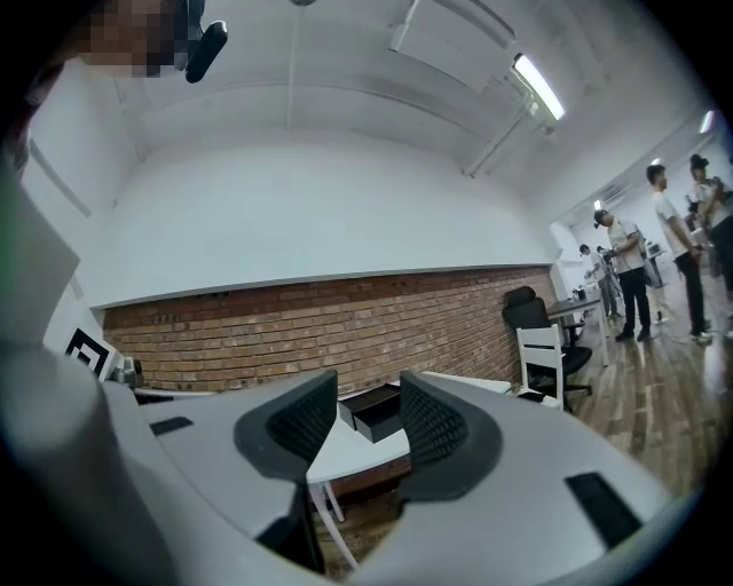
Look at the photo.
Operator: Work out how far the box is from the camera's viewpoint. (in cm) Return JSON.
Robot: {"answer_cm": 56.6}
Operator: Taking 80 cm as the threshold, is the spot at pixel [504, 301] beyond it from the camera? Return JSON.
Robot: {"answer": true}
